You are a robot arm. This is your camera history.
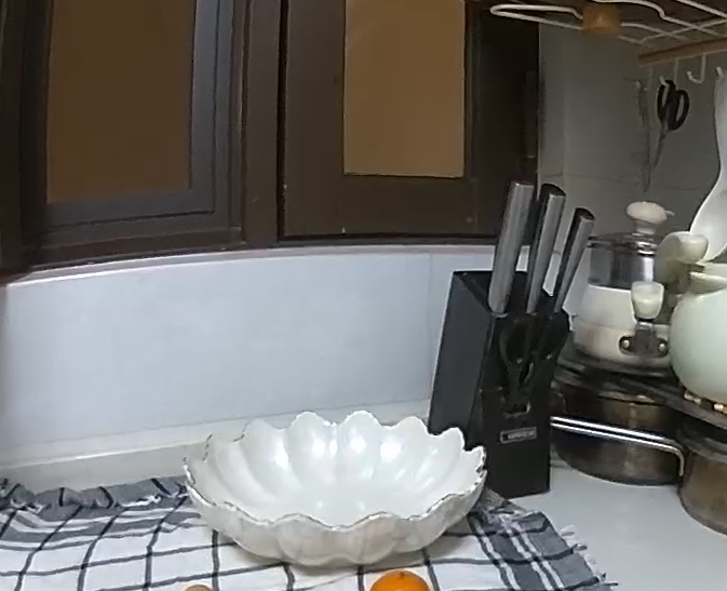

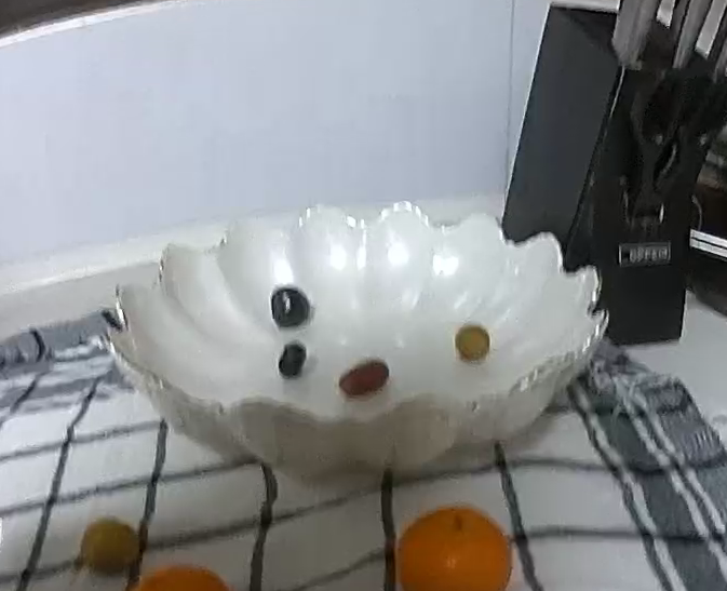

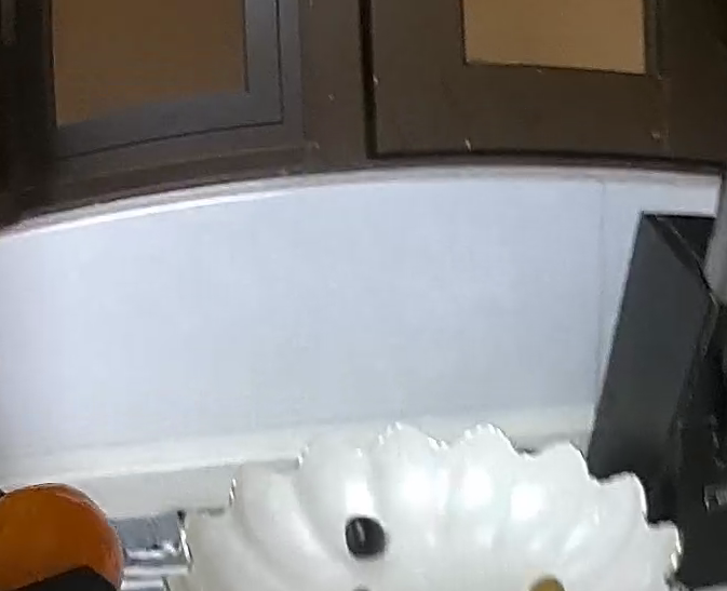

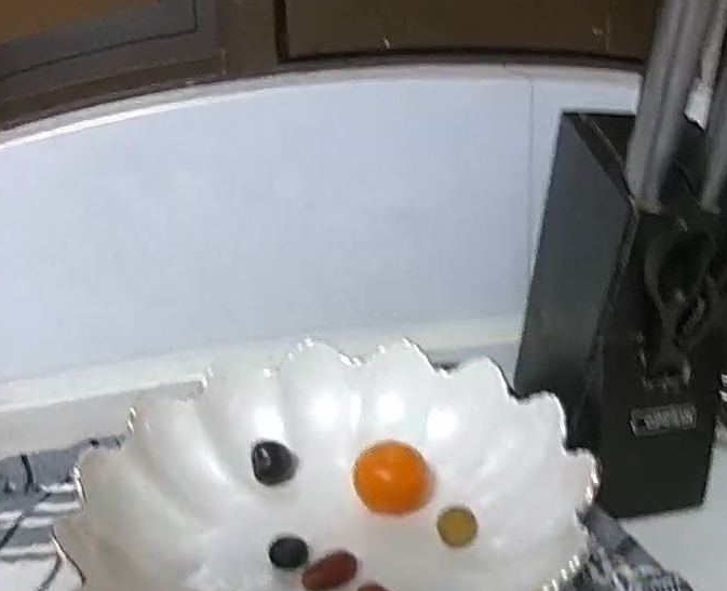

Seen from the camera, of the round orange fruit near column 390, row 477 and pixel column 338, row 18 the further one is pixel column 338, row 18.
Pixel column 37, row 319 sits 19.0 in from the camera.
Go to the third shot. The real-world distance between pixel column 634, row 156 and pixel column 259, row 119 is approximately 13.6 in.
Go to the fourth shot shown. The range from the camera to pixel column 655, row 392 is 13.6 in.
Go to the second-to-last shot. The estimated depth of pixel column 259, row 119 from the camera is 24.5 in.
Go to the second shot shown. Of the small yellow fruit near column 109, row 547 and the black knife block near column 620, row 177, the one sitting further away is the black knife block.
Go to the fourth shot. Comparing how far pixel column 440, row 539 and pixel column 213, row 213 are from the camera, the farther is pixel column 213, row 213.
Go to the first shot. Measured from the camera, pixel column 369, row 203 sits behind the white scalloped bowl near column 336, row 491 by 7.2 in.
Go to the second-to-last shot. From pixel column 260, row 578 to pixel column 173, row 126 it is 17.0 in.
